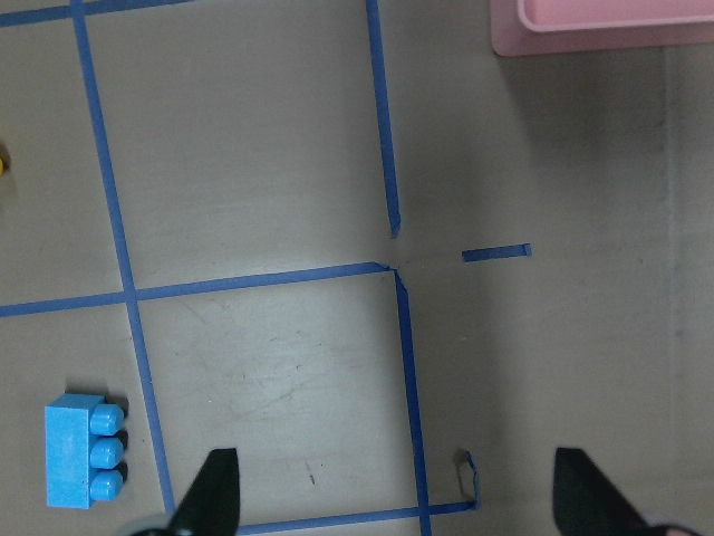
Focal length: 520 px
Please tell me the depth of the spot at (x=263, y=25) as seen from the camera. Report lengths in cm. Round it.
42cm

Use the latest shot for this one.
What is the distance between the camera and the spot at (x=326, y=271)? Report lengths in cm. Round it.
46cm

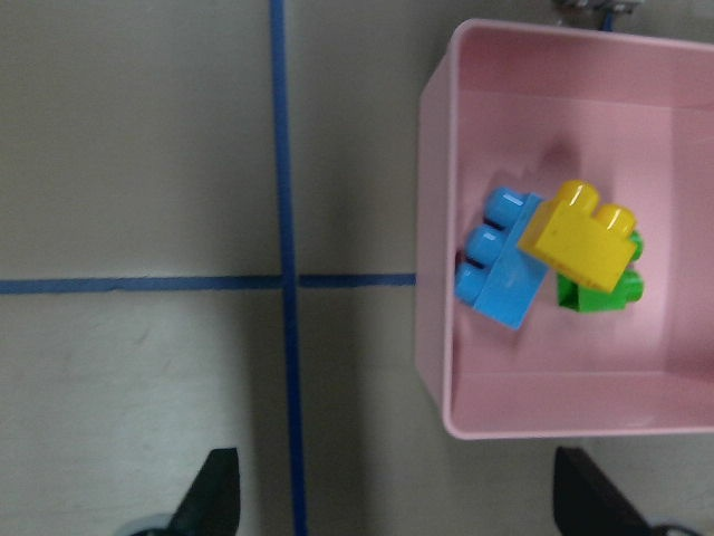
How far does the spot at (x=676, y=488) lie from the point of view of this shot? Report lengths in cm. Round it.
45cm

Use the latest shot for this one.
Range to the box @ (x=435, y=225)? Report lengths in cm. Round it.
33cm

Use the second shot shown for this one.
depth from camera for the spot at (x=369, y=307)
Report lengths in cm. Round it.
40cm

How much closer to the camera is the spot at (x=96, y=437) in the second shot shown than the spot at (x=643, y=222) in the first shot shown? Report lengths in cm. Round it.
7cm

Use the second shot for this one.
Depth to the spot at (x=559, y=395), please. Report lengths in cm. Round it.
37cm

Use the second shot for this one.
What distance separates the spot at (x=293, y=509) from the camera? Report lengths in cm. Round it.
40cm

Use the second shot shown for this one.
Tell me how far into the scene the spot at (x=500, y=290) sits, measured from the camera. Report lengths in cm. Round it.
37cm

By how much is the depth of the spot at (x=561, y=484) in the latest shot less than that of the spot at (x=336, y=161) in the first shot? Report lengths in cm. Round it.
30cm

